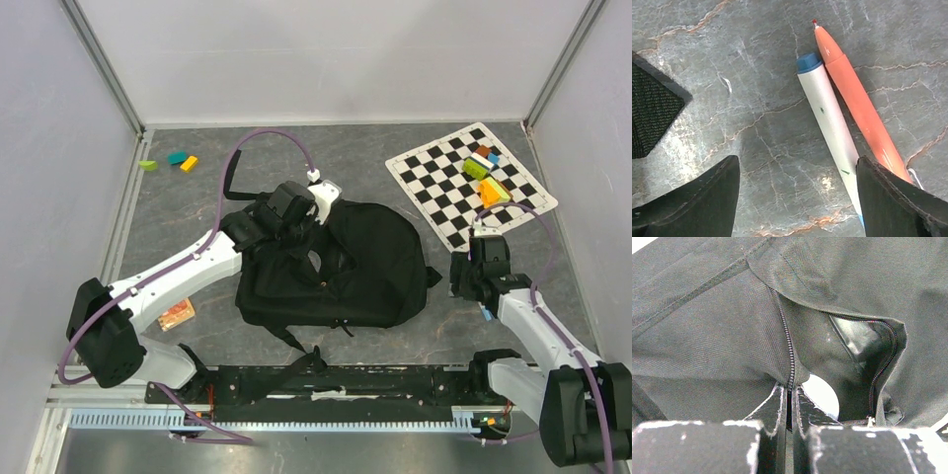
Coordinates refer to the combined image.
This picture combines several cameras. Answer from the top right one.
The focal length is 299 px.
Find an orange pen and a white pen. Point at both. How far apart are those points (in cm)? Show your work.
Orange pen: at (855, 95), depth ≈ 14.7 cm
White pen: at (828, 115), depth ≈ 14.9 cm
Offset in the image plane ≈ 1.6 cm
Depth offset = 14.9 - 14.7 = 0.2 cm
Straight-line distance = sqrt(offset in the image plane^2 + depth offset^2) = sqrt(1.6^2 + 0.2^2) = 1.6 cm
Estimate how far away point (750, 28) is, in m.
0.142
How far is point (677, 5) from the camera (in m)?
0.138
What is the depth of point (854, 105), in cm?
14.9
